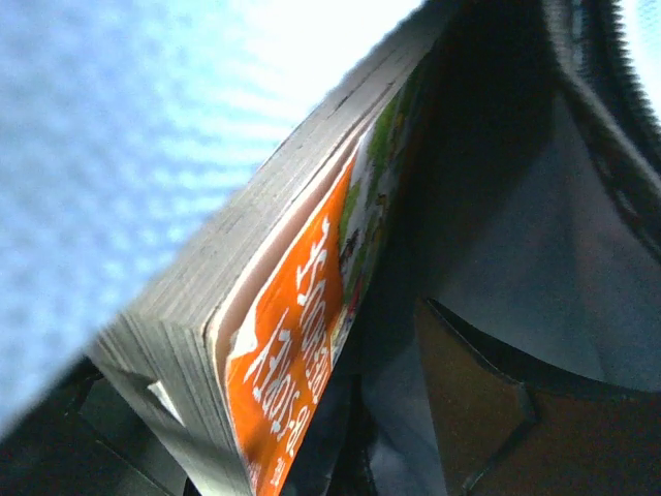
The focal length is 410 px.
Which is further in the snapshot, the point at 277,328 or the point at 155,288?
the point at 277,328

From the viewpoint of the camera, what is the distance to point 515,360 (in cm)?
8.6

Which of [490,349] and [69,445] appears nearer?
[69,445]

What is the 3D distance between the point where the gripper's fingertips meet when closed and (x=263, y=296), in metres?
0.08

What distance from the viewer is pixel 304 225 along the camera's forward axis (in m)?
0.08

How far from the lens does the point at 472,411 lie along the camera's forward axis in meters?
0.09

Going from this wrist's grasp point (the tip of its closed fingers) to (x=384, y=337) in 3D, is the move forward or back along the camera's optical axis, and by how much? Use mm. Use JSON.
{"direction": "forward", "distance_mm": 76}

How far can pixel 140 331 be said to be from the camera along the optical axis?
62 millimetres

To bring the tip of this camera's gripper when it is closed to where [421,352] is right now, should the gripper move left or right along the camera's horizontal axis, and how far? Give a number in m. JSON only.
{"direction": "right", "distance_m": 0.037}

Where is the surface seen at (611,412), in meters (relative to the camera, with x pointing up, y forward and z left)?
(-0.018, 0.045, -0.031)

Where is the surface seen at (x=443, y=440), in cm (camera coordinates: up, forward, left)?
(-5.2, 11.1, -3.0)

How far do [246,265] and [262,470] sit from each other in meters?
0.08

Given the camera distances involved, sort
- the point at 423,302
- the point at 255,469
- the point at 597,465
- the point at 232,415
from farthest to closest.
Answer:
the point at 423,302
the point at 255,469
the point at 232,415
the point at 597,465

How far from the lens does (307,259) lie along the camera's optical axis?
3.47 inches

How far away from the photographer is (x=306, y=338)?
0.11 m

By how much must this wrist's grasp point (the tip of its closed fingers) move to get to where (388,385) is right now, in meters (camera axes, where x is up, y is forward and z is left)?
(-0.058, 0.086, -0.039)

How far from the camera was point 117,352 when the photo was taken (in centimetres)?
6.8

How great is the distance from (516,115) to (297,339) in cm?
9.9

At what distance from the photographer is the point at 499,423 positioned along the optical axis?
7.4 centimetres

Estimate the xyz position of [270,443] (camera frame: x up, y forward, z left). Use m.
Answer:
(-0.053, 0.112, 0.018)

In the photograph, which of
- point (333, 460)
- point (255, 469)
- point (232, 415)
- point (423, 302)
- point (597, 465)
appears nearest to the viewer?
point (597, 465)

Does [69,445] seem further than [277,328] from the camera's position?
No

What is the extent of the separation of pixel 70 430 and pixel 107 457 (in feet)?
0.05

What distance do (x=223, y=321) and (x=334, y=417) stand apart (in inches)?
8.71

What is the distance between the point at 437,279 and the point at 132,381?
13.3 centimetres

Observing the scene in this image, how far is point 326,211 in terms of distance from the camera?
0.09 metres
